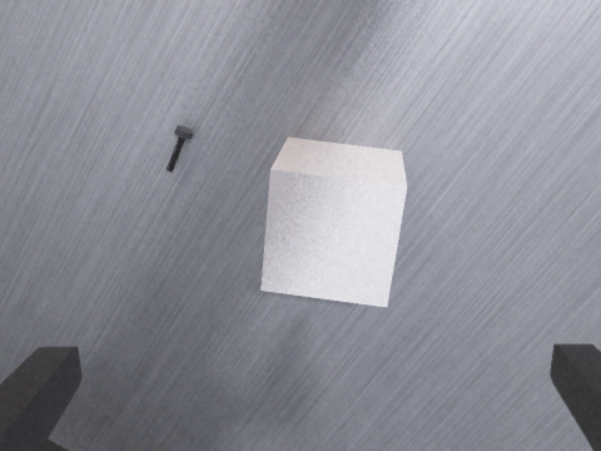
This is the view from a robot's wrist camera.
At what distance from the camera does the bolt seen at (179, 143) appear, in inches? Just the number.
13.2
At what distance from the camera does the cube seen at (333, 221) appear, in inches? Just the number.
11.1
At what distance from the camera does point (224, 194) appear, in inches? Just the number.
13.8
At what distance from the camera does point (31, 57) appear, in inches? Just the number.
13.1
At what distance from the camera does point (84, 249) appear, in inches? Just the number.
14.7
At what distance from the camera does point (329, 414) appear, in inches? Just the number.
15.6
